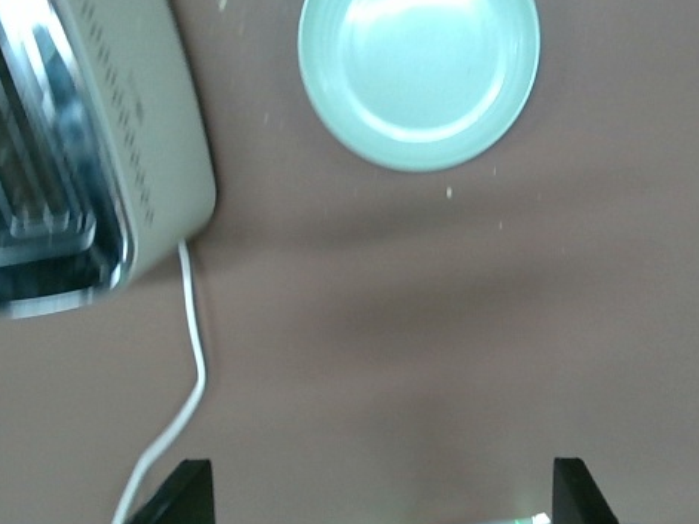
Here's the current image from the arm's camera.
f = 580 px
**Question:** Suppose two copies of the toaster slid sideways at the same speed in opposite directions. Which way, right or left, is the one that exits the photo first going?
A) left
B) right
**Answer:** A

**Question:** Sliding the camera sideways to centre the toaster, which way should it move, left or right?
A) right
B) left
**Answer:** B

